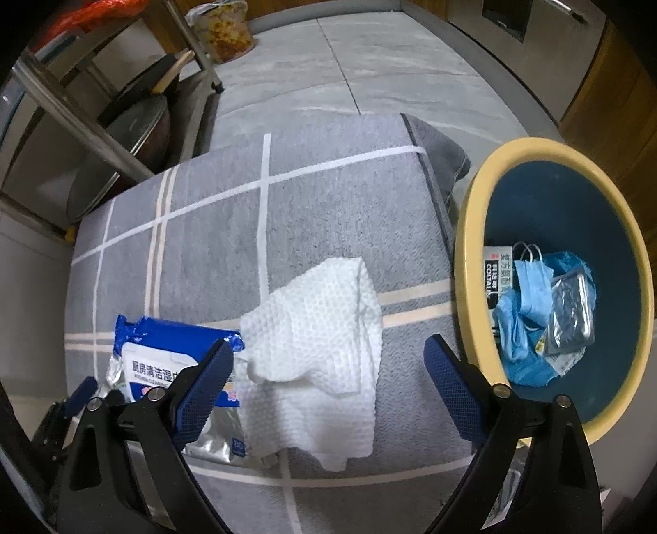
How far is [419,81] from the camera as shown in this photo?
52.6 cm

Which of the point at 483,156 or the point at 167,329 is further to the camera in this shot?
the point at 483,156

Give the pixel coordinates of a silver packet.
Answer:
[570, 316]

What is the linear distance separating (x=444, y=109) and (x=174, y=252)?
64.1 cm

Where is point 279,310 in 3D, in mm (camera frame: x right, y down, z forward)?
(-30, 23, 147)

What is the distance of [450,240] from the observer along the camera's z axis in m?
0.165

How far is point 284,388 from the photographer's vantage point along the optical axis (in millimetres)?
139

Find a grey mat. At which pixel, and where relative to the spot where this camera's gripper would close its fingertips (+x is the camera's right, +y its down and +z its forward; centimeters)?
(311, 197), offset (-1.5, -9.5, 6.4)

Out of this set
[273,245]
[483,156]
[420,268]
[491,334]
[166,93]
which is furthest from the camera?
[166,93]

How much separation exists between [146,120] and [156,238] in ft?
1.010

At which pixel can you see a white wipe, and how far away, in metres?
[320, 349], 0.136 metres

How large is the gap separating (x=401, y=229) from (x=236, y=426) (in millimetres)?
175

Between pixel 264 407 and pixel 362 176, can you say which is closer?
pixel 264 407

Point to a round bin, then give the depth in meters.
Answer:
[476, 229], 0.131 meters

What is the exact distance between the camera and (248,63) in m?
0.692

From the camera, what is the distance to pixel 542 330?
231 mm

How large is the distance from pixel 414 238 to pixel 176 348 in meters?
0.186

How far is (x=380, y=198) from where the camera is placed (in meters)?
0.183

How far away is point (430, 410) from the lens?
137 mm

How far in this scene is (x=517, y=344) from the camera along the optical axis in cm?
23.5

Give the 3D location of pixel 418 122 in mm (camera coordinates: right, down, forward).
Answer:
(90, -151, 214)
